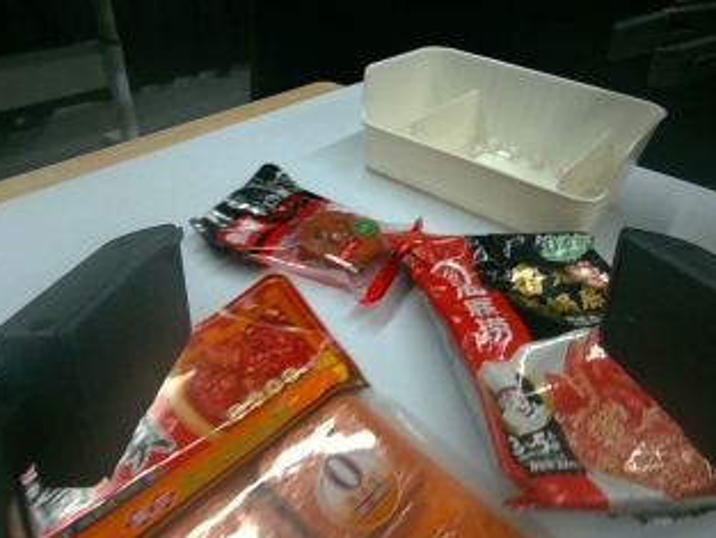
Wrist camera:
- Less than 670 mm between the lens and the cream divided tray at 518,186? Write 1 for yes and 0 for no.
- 1
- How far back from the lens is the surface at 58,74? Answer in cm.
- 160.2 cm.
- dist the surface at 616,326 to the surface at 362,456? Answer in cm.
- 15.3 cm.
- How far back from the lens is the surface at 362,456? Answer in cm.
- 22.1 cm.
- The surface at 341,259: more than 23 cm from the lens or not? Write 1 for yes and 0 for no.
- 1
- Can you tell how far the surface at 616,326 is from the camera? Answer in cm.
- 9.4 cm.
